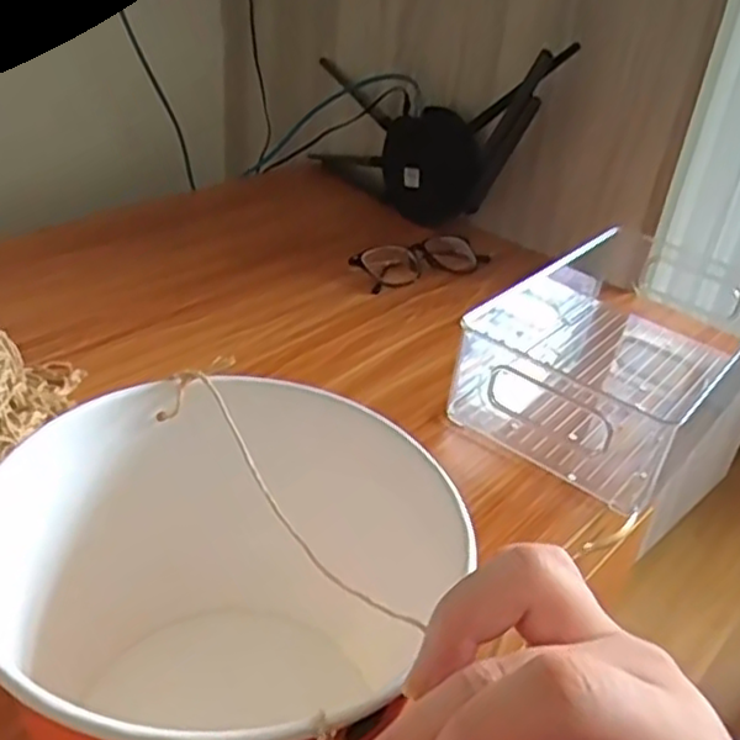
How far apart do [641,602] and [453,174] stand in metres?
0.966

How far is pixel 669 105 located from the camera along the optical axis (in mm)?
662

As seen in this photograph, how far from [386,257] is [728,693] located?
1136 millimetres

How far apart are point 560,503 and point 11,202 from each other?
61.3 centimetres

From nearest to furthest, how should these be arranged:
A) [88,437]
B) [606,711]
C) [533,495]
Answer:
1. [606,711]
2. [88,437]
3. [533,495]

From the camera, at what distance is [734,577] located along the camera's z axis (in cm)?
141.4

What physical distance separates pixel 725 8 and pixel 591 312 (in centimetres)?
26.1

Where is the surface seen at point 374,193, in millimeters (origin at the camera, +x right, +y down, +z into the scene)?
(5, -193, 862)

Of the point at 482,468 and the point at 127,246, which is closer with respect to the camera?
the point at 482,468

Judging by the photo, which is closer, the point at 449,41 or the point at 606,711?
the point at 606,711

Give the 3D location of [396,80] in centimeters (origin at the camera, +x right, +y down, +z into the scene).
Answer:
(2.7, -29.7, 81.3)

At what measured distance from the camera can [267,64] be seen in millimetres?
921

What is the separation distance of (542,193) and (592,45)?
0.467ft

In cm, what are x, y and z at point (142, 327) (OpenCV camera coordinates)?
(-17.3, -3.2, 60.3)

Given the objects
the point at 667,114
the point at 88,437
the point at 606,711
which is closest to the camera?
the point at 606,711

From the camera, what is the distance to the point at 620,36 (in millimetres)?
668

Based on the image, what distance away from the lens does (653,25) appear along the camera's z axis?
64.8cm

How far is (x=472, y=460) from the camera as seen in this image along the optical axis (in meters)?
0.519

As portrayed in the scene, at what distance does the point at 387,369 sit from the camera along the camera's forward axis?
0.589 meters

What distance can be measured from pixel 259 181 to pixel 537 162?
333 millimetres

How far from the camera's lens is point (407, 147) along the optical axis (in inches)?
31.36

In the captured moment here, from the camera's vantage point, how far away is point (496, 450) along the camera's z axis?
527mm

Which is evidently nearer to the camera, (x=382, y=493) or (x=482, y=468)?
(x=382, y=493)
